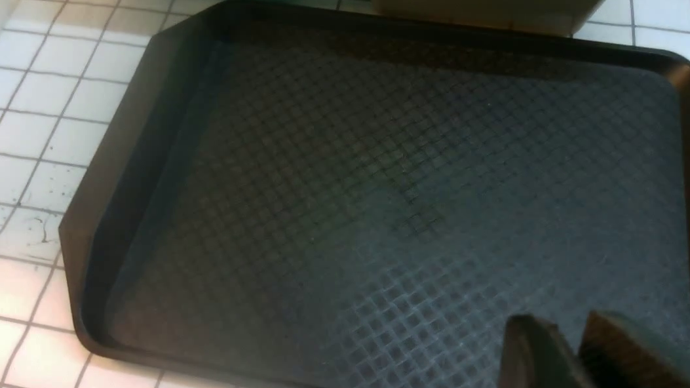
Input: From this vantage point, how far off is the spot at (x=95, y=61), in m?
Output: 0.495 m.
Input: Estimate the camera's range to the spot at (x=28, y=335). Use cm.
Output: 38.4 cm.
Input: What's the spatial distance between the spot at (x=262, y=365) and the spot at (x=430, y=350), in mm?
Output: 104 mm.
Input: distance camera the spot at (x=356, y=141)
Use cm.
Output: 44.3 cm.
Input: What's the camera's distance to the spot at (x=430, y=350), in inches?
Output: 14.3 in.
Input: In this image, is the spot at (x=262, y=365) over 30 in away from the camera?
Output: No.
